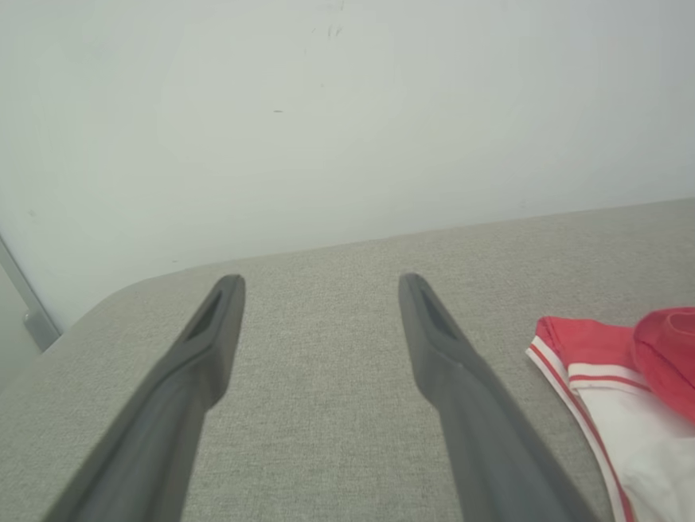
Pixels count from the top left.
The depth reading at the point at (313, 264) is 462 mm.
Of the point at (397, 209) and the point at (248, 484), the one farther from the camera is the point at (397, 209).
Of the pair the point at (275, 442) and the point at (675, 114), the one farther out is the point at (675, 114).
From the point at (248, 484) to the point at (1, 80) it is 760 mm.
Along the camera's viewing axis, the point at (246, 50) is 571 mm out.
